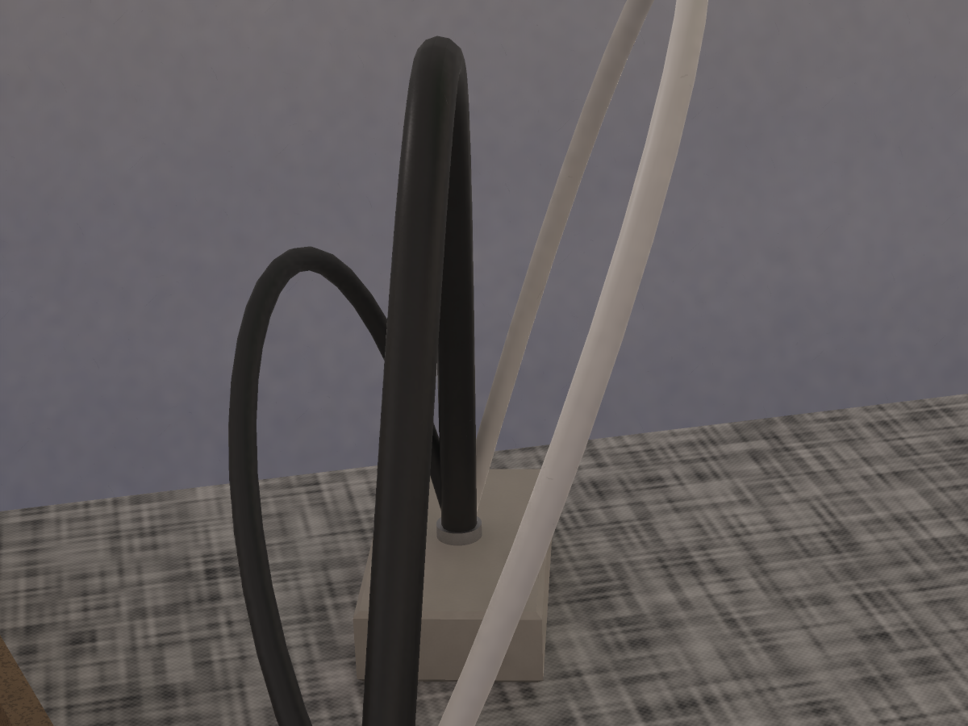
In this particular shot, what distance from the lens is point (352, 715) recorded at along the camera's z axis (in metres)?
0.641

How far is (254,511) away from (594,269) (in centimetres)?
64.1

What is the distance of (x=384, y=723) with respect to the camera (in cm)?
44.7

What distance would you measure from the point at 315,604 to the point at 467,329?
13.9 cm

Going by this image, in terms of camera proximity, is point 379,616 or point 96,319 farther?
point 96,319

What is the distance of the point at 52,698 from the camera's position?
65.7 cm

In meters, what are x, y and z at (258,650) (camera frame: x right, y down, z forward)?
(-0.057, 0.072, 0.470)

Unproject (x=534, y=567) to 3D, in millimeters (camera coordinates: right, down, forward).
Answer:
(11, 46, 424)

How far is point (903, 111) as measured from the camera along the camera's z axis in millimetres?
1114

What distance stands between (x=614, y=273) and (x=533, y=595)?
253 millimetres

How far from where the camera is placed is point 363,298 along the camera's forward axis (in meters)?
0.632

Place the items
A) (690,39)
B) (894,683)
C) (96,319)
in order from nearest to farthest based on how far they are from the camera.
(690,39)
(894,683)
(96,319)

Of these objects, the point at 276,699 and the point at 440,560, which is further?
the point at 440,560

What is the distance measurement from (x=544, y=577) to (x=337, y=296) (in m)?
0.437

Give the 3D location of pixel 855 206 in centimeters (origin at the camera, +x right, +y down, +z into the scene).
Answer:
(22.4, -9.5, 113.0)

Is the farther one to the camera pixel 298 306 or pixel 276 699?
pixel 298 306

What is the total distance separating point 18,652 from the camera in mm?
686

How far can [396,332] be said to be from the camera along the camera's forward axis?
17.94 inches

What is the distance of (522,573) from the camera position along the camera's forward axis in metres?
0.423

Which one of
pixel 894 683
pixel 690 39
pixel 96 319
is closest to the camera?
pixel 690 39

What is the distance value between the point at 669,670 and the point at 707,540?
0.099 m

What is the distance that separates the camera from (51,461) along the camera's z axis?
1.080 metres

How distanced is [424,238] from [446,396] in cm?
20.0
